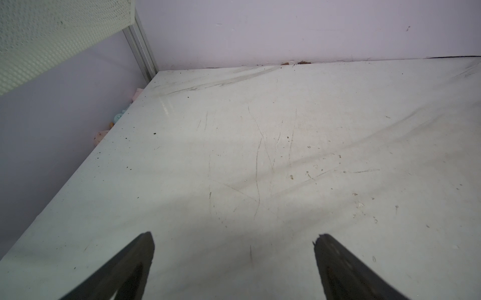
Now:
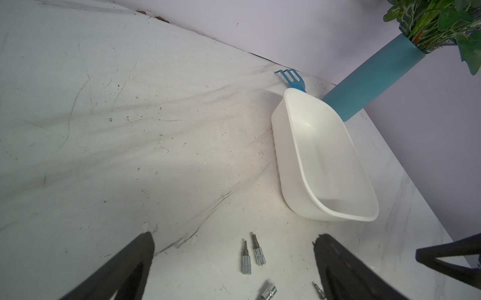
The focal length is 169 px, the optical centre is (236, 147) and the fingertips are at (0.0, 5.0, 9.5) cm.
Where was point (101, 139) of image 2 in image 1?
[289, 202]
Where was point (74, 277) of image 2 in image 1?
out of view
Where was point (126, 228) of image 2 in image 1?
out of view
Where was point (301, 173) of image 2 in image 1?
out of view
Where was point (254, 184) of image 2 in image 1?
out of view
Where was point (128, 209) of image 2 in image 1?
out of view
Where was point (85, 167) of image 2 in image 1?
[283, 241]
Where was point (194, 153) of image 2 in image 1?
[421, 226]
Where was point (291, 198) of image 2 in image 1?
out of view
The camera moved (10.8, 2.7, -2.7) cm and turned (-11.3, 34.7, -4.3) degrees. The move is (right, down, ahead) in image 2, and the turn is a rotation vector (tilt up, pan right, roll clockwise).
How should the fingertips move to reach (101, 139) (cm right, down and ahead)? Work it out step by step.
Same point in image 1: (289, 202)
Lens distortion: small
Corrected for the turn = (289, 202) rotated by (11.3, -34.7, 4.3) degrees = (180, 166)
Disparity in x = 180 - 101 = 79 px
Pixels from centre = 180 - 236 = -56 px
Depth = (focal length * move right - pixels from centre * move ahead) / disparity = (169 * 10.8 - (-56) * (-2.7)) / 79 = (1825.2 - 151.2) / 79 = 1674 / 79 = 21.2 cm
Right of the camera = (x - centre x) * depth / focal length = (101 - 236) * 21.2 / 169 = -16.9 cm
Down from the camera = (y - centre y) * depth / focal length = (139 - 147) * 21.2 / 169 = -1.0 cm
From the fingertips = (right, down, depth) - fingertips = (-16.9, -1.0, 21.2) - (0.0, 5.0, 9.5) = (-16.9, -6.0, 11.7) cm
Would the fingertips close on that exact spot? no
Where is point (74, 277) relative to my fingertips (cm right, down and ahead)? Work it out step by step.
Same point in image 1: out of view, so can't triangulate
Depth by eye ~ 14.7 cm
Right of the camera ~ -14.2 cm
Down from the camera ~ 10.7 cm
From the fingertips = (right, down, depth) - fingertips = (-14.2, 10.7, 14.7) - (0.0, 5.0, 9.5) = (-14.2, 5.7, 5.2) cm
Would the fingertips close on that exact spot? no
